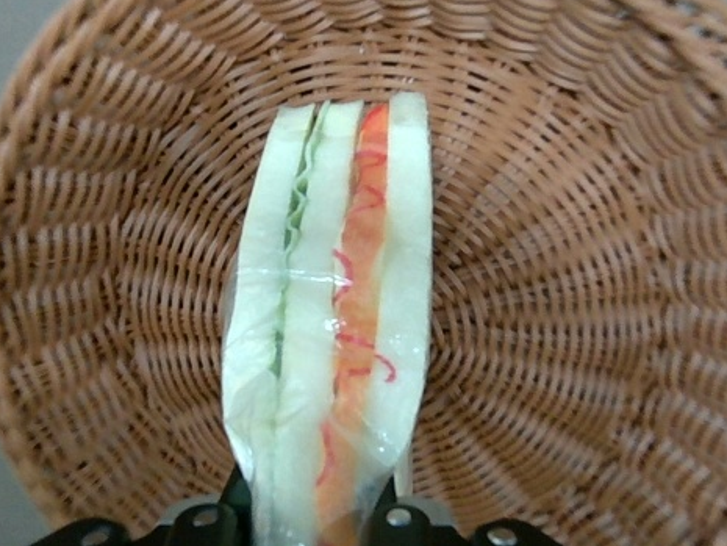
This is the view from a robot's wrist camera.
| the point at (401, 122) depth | 17.4 cm |
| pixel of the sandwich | (327, 363) |
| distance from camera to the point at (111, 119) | 21.5 cm |
